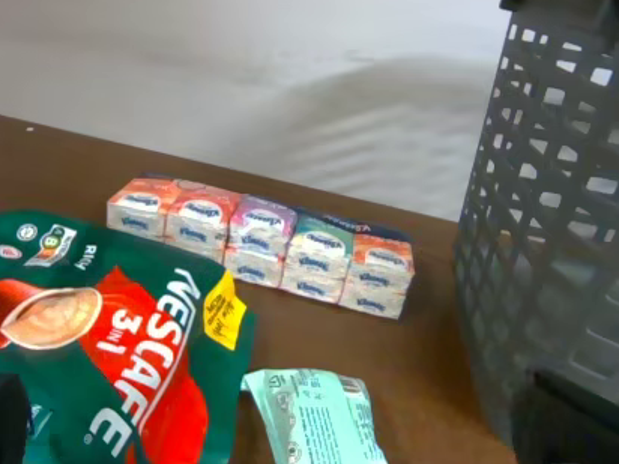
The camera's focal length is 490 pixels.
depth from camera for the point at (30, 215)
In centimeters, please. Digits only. 32.7
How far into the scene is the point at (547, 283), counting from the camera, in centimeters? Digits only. 27.6
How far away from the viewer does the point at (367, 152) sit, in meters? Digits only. 0.608
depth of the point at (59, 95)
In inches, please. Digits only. 25.0
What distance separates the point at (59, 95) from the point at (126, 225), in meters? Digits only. 0.341
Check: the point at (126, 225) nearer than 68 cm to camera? Yes
